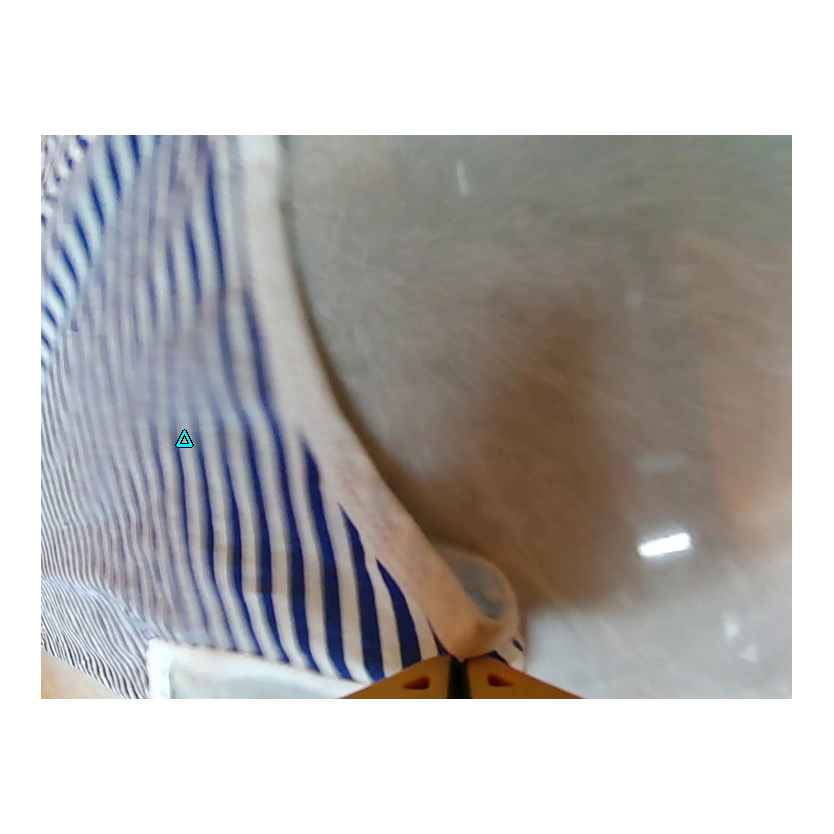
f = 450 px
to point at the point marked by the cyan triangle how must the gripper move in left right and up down Left: 3.0 inches, then up: 1.3 inches
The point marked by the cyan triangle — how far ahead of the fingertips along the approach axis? 1.6 inches
